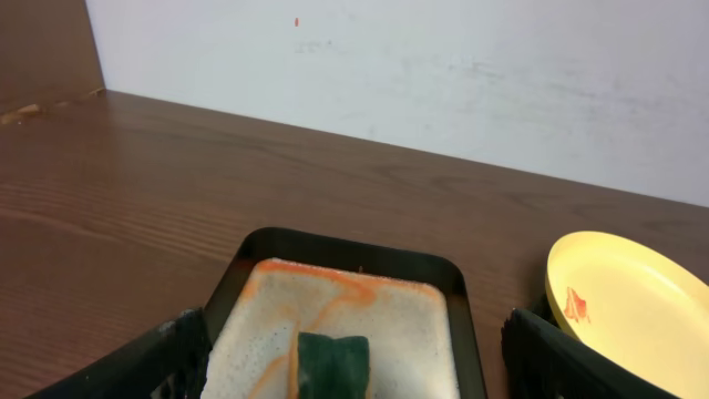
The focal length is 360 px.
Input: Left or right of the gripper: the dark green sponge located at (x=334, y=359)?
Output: left
